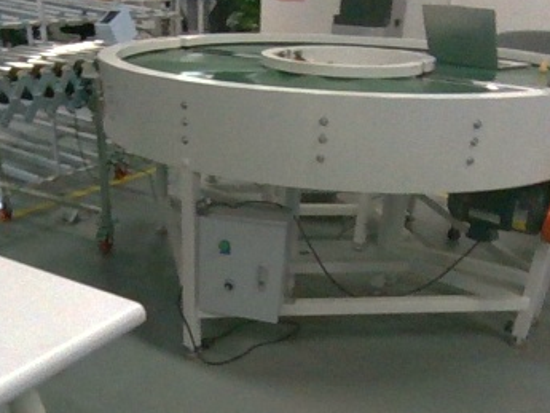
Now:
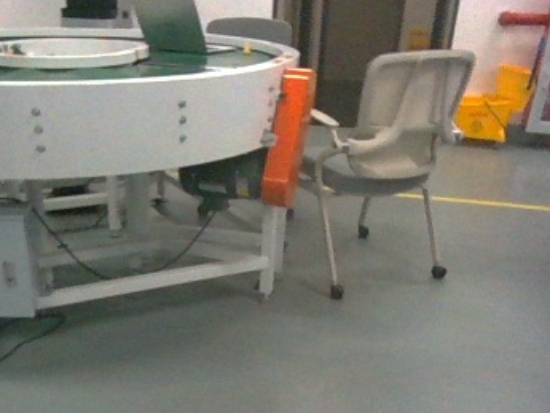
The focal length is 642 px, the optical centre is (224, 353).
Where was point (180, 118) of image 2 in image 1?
[472, 140]
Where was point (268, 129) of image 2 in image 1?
out of view
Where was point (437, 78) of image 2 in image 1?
out of view
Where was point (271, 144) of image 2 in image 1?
out of view
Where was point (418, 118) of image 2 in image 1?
out of view
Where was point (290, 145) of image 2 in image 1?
out of view
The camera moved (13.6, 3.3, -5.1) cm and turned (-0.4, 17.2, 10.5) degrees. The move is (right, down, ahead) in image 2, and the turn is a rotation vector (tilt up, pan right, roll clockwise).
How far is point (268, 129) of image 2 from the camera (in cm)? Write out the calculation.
Match in image 1: out of view, so can't triangulate
Depth ≈ 200.9 cm
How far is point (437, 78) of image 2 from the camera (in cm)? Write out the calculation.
Match in image 1: out of view, so can't triangulate
Depth ≈ 214.5 cm
